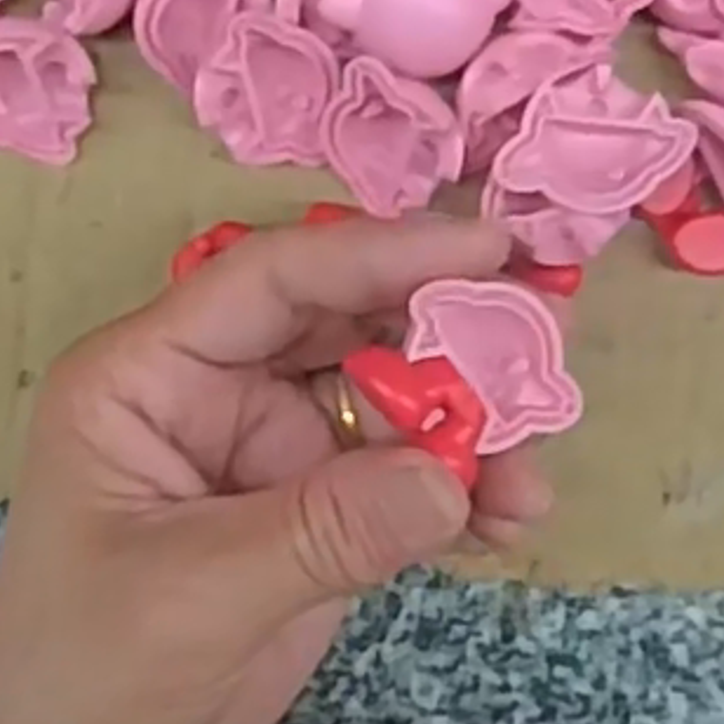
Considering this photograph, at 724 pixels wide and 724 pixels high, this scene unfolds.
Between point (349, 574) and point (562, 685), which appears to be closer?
point (349, 574)

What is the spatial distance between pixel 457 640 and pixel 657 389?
2.74 inches

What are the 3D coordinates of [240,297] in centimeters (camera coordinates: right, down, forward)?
(-2.1, -1.1, 24.6)

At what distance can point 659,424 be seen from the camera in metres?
0.299

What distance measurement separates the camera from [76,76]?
0.906 feet

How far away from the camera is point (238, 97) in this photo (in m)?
0.277

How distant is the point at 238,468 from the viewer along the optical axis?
0.270 metres

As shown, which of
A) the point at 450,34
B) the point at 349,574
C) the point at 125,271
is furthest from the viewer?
the point at 125,271

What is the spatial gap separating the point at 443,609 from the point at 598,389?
0.058m

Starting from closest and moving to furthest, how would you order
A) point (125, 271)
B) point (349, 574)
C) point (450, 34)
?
point (349, 574), point (450, 34), point (125, 271)

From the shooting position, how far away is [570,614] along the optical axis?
0.995 feet

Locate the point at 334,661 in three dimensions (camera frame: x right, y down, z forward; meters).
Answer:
(-0.006, 0.064, 0.303)

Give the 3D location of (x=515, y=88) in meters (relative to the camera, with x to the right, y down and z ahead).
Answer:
(0.030, -0.054, 0.271)

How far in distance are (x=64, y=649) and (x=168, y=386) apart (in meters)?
0.048

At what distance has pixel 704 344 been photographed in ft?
0.976

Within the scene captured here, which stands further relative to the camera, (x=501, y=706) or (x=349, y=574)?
(x=501, y=706)

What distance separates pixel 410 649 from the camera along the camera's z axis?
303 mm

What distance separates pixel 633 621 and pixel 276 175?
0.124 metres

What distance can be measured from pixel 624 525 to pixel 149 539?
0.365ft

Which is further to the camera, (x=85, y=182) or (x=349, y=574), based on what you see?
(x=85, y=182)

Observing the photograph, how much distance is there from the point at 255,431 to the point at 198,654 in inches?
2.05

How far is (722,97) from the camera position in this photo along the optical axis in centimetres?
27.1

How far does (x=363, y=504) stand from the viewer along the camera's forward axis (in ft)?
0.763
